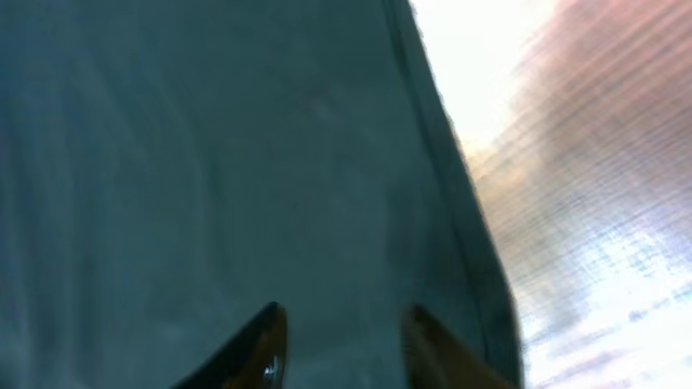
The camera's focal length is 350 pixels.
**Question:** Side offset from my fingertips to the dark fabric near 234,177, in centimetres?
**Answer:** 5.3cm left or so.

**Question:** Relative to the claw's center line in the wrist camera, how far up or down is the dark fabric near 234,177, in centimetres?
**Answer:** Move 0.8cm up.

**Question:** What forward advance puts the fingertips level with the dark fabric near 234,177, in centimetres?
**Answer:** The dark fabric near 234,177: 8.5cm.

